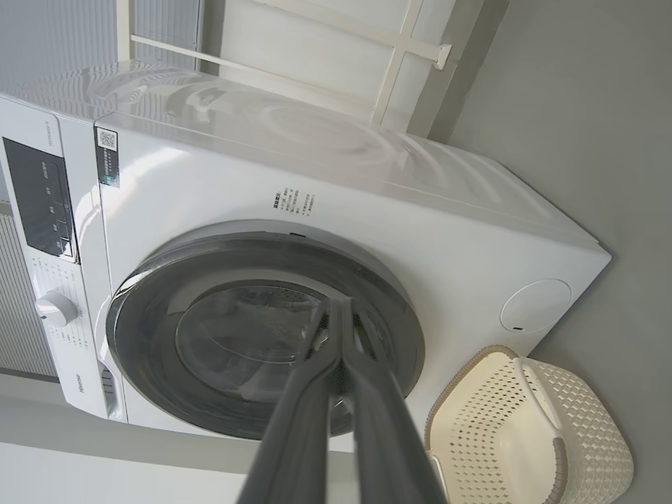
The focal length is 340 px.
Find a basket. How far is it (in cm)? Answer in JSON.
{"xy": [524, 443], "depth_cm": 55.5}
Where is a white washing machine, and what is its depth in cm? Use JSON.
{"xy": [220, 205], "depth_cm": 40.1}
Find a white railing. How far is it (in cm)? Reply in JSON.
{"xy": [347, 25], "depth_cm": 94.6}
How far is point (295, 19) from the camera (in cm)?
97.0
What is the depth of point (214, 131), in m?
0.42
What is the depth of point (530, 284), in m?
0.47
